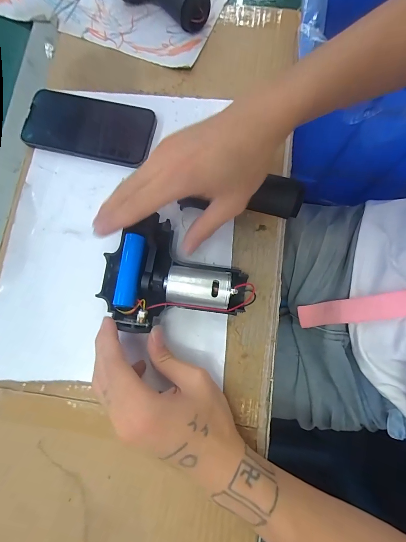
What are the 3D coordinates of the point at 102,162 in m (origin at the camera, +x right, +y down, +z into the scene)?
(-0.112, -0.121, 0.306)

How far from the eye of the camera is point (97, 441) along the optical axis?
25.4 centimetres

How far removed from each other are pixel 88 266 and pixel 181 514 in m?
0.250

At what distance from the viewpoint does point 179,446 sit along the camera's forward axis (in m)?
0.197

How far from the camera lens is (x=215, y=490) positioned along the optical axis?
20.9cm

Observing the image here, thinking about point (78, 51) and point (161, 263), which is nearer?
point (161, 263)

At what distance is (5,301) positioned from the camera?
0.273 meters

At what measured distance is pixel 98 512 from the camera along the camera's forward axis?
0.246 metres

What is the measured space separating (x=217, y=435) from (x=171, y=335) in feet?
0.327

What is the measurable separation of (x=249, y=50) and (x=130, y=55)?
146mm

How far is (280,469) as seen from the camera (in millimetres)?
237

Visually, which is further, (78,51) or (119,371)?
(78,51)

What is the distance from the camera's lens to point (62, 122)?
30.6cm

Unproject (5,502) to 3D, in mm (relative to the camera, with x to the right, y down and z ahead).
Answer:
(-180, 211, 248)

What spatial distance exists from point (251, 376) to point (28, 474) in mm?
226

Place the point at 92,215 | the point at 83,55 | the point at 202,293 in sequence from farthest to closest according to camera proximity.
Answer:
the point at 83,55
the point at 92,215
the point at 202,293

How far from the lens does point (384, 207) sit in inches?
15.60

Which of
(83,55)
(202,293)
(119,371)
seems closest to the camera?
(119,371)

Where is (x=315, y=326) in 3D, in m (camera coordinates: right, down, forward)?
(0.159, 0.078, 0.384)

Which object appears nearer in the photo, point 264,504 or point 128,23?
point 264,504

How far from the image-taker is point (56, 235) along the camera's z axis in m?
0.295

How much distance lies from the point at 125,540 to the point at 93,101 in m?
0.440

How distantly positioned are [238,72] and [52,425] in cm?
43.7
